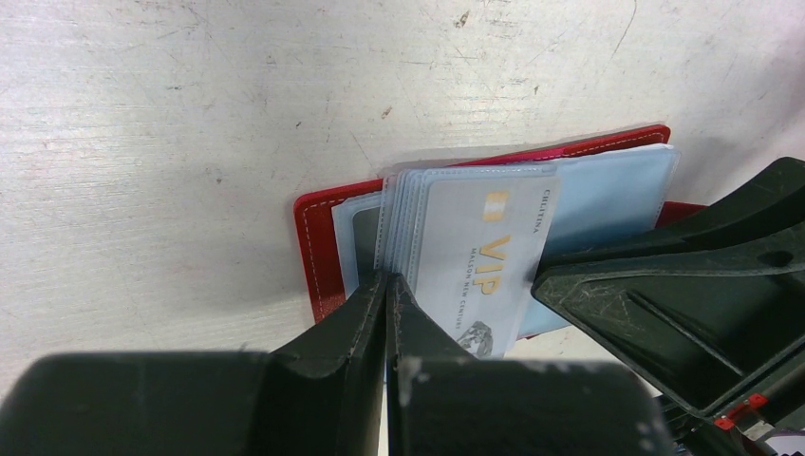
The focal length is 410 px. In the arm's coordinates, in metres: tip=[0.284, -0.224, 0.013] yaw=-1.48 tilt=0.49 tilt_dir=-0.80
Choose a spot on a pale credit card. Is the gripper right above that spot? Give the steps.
Pale credit card: at (490, 213)
Where the gripper would land: (378, 265)
Offset right in the picture ≈ 0.038 m
Offset up in the picture ≈ 0.023 m
Picture right, in the arm's axes = (cos(yaw), sin(yaw)) = (cos(-1.48), sin(-1.48)) = (0.091, -0.996)
Picture up, in the arm's axes = (-sin(yaw), cos(yaw)) = (0.996, 0.091)
Move = offset right × picture right + offset up × picture up = 0.038 × (0.091, -0.996) + 0.023 × (0.996, 0.091) = (0.026, -0.036) m
New position = tip + move = (0.284, -0.224) + (0.026, -0.036) = (0.310, -0.260) m
Length of the move = √(0.026² + (-0.036)²) = 0.044 m
Lined up (within 0.02 m)? 0.044 ≥ 0.02, so no
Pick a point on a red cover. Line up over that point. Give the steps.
Red cover: at (314, 204)
Where the gripper would land: (378, 265)
Offset right in the picture ≈ -0.021 m
Offset up in the picture ≈ 0.032 m
Picture right, in the arm's axes = (cos(yaw), sin(yaw)) = (cos(-1.48), sin(-1.48)) = (0.091, -0.996)
Picture up, in the arm's axes = (-sin(yaw), cos(yaw)) = (0.996, 0.091)
Move = offset right × picture right + offset up × picture up = -0.021 × (0.091, -0.996) + 0.032 × (0.996, 0.091) = (0.030, 0.024) m
New position = tip + move = (0.284, -0.224) + (0.030, 0.024) = (0.314, -0.200) m
Length of the move = √(0.030² + 0.024²) = 0.038 m
Lined up to begin with (within 0.02 m)? 0.038 ≥ 0.02, so no
